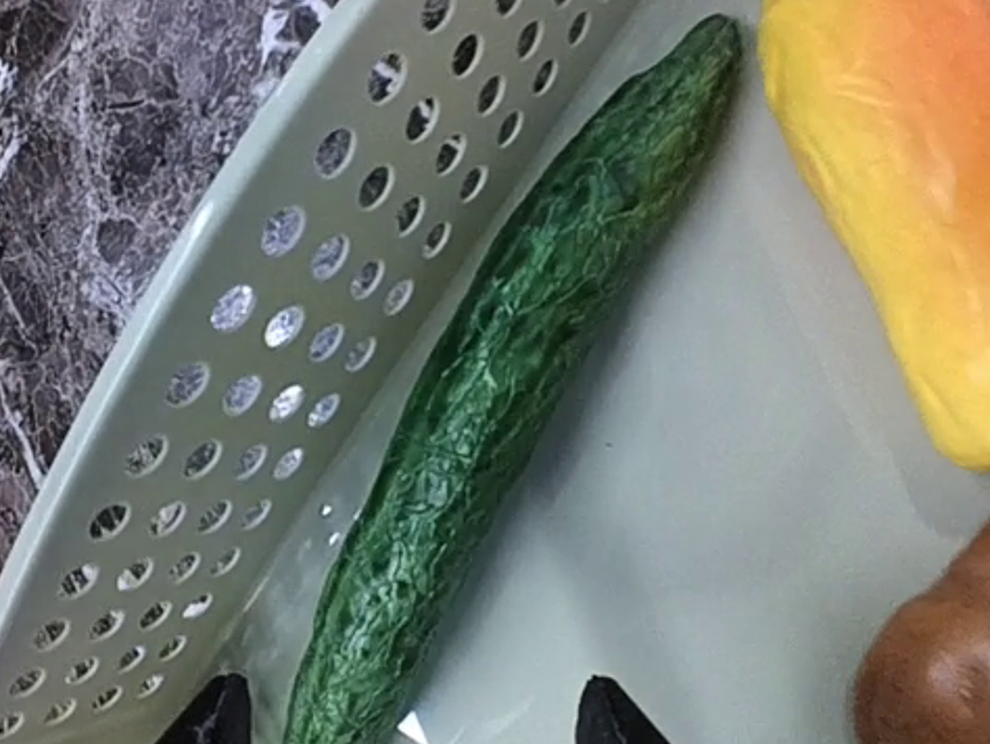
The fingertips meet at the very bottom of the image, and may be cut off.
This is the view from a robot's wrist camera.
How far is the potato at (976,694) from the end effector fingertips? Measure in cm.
9.7
